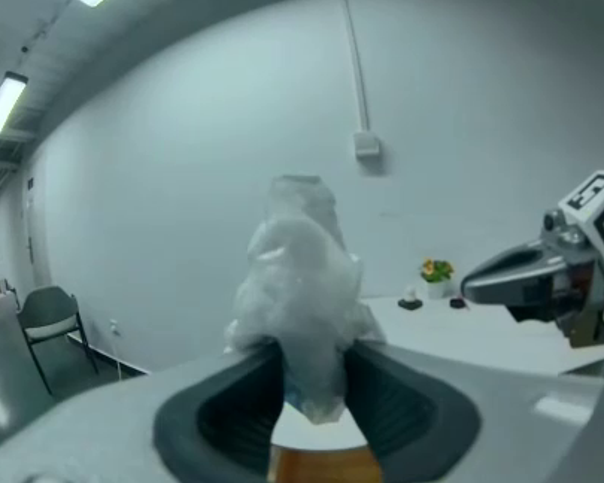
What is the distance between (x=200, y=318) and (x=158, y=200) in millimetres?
633

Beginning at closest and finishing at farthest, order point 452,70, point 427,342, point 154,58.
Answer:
1. point 427,342
2. point 452,70
3. point 154,58

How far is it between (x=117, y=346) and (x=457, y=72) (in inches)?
98.28

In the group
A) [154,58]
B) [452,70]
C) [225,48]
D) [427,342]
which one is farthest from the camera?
[154,58]

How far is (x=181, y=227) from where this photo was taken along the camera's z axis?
100.4 cm

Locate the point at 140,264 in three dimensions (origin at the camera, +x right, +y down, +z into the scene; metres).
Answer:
(-0.900, 0.136, 1.102)

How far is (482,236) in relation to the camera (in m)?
0.711

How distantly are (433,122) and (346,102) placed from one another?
0.338m

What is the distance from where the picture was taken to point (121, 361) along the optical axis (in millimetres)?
1287

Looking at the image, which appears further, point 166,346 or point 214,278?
point 166,346

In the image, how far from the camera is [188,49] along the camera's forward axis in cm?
89.8

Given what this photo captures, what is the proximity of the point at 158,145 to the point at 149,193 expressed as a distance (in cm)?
25.4

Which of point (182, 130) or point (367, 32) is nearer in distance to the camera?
point (367, 32)

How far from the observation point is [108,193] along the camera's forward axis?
3.689ft

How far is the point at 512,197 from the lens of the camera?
0.663 metres

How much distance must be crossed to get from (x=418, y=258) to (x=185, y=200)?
103.5 cm

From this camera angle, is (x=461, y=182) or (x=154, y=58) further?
(x=154, y=58)

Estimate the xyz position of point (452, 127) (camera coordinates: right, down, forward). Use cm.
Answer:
(56.4, -42.4, 68.8)

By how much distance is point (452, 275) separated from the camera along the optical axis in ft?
2.473

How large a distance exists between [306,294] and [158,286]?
1282 millimetres

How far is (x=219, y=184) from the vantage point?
0.928 meters

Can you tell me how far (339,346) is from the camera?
92 mm

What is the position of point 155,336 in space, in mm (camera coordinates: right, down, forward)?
(-861, 566, 1143)
